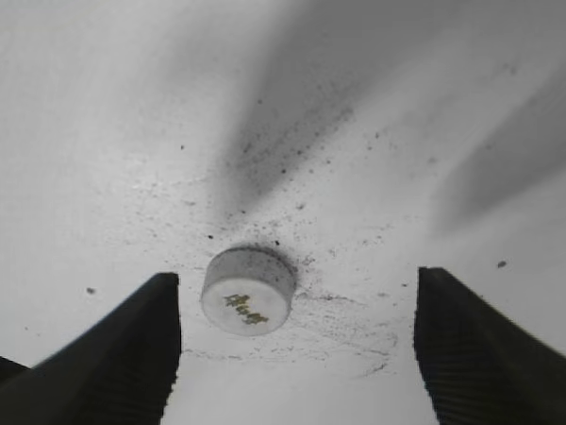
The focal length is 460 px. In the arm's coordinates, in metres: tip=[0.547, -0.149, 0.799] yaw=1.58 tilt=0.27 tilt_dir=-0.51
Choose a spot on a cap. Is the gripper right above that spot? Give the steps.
Cap: at (247, 290)
Where the gripper would land: (309, 242)
Offset right in the image ≈ -0.017 m
Offset up in the image ≈ -0.011 m
Image right, in the arm's axes = (cos(yaw), sin(yaw)) = (cos(1.58), sin(1.58)) = (-0.009, 1.000)
Image up, in the arm's axes = (-sin(yaw), cos(yaw)) = (-1.000, -0.009)
Move = offset right × image right + offset up × image up = -0.017 × (-0.009, 1.000) + (-0.011) × (-1.000, -0.009) = (0.011, -0.017) m
Goal = tip + move = (0.547, -0.149) + (0.011, -0.017) = (0.558, -0.166) m
Distance to move = √(0.011² + (-0.017)²) = 0.02025 m
Lined up (within 0.02 m)? 0.02025 ≥ 0.02, so no
